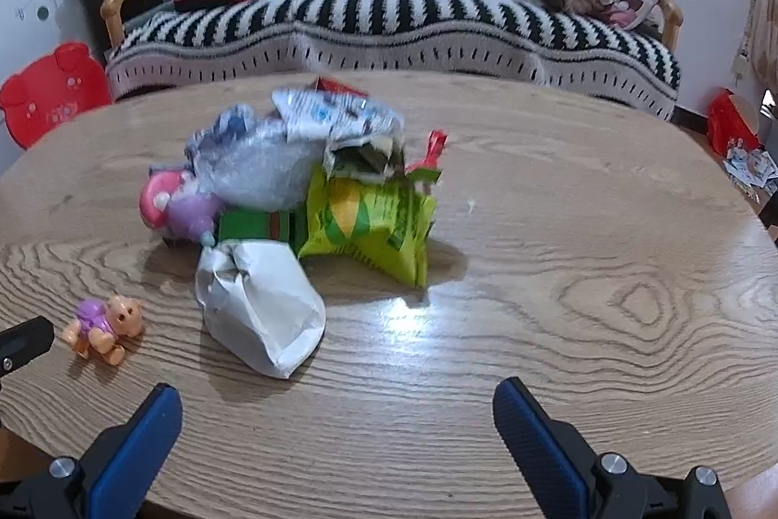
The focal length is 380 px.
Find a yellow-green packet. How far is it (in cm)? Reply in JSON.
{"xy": [379, 224], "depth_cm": 22.7}
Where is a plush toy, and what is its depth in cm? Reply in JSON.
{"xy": [99, 325], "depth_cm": 21.8}
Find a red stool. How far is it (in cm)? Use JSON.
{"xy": [64, 83], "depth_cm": 77.6}
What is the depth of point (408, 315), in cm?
23.2
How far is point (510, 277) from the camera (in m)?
0.242
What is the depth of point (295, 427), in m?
0.193
